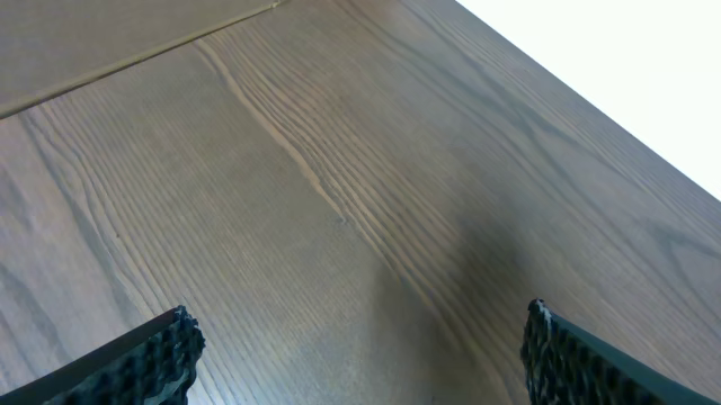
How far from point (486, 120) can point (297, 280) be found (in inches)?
11.08

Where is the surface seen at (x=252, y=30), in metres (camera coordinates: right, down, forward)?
(-0.135, -0.212, 0.448)

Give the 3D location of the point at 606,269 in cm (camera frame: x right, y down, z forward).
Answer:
(24.0, 6.5, 35.7)

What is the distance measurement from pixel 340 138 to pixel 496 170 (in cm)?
17.1

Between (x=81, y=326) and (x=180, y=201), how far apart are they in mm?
123

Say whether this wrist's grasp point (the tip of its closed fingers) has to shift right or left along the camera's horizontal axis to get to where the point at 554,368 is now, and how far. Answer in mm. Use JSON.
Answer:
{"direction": "right", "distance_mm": 47}

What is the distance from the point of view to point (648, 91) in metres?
0.41

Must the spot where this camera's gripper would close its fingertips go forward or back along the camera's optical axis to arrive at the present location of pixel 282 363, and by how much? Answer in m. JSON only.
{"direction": "forward", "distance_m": 0.190}

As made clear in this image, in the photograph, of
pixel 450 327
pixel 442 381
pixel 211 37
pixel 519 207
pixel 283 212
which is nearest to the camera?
pixel 442 381

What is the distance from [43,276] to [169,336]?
0.30m

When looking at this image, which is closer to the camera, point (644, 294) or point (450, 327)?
point (450, 327)

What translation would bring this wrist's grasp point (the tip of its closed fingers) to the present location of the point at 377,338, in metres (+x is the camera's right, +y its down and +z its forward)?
(0.013, 0.078, 0.207)

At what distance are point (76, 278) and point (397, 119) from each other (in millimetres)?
334

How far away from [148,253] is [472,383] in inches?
11.50

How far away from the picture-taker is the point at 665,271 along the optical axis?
0.36 metres

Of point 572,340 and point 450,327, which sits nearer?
point 572,340

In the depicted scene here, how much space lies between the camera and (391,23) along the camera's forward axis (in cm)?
48.7

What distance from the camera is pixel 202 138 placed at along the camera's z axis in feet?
1.21

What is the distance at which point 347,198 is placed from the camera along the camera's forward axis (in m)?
0.36

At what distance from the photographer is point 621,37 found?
40.2 cm

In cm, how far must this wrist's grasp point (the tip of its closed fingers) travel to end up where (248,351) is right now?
22.6

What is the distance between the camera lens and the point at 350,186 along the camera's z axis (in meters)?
0.36

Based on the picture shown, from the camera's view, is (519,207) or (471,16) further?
(471,16)

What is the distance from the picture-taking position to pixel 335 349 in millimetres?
294

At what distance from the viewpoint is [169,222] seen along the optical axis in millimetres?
326

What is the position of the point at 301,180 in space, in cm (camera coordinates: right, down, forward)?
(-6.0, -2.2, 36.1)

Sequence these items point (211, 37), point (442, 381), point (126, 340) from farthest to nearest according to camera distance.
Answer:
point (211, 37) > point (442, 381) > point (126, 340)
